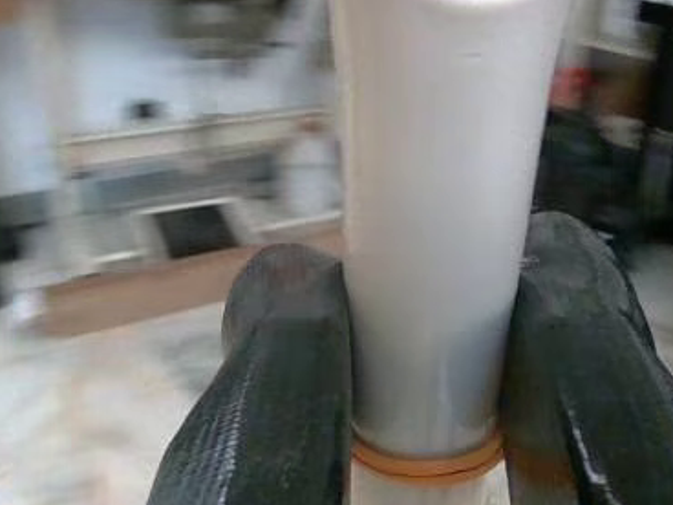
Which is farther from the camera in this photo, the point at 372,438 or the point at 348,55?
the point at 372,438

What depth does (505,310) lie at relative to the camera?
0.273 feet

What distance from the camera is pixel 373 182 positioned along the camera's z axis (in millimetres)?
75

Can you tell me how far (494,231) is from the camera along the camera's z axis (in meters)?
0.076

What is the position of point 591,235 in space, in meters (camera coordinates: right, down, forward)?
(0.039, -0.003, 0.112)

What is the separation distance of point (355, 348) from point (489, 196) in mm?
26

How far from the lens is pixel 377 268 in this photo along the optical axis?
0.080 meters

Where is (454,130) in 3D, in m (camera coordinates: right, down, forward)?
(0.011, -0.011, 0.068)

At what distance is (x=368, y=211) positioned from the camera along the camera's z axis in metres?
0.077

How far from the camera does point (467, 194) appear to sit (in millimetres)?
72

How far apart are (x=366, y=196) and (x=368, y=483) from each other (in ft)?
0.140

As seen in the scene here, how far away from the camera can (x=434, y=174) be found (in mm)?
71

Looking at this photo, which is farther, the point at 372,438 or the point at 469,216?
the point at 372,438

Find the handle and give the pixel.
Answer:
(419, 264)

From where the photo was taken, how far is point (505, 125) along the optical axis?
0.069m
